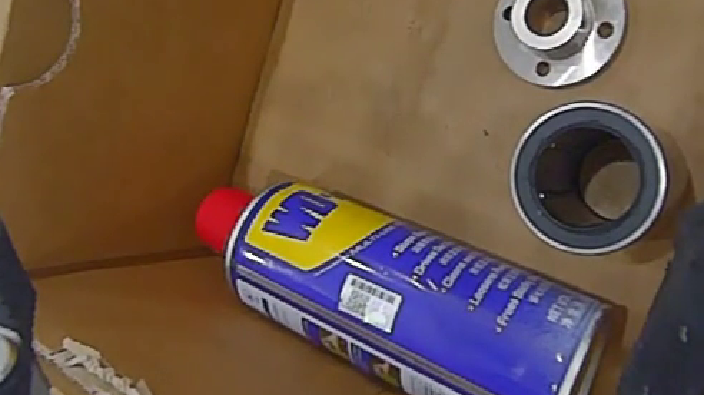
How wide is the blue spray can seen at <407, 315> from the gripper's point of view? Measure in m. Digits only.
0.062
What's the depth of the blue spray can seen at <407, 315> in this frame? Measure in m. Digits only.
0.262
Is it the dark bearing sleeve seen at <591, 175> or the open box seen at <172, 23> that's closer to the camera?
dark bearing sleeve
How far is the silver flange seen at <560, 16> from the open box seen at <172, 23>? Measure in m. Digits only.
0.176
